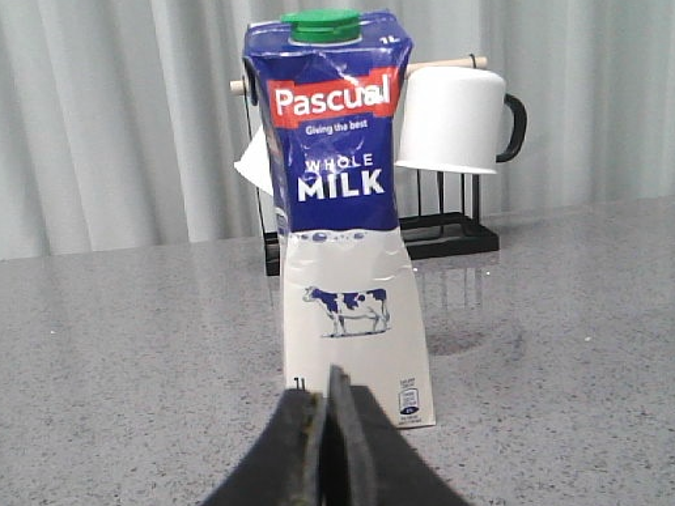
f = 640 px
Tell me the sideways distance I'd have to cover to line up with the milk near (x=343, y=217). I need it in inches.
right 0.4 inches
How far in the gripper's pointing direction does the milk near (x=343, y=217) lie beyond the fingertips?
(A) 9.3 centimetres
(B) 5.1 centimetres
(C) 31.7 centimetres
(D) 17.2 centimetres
D
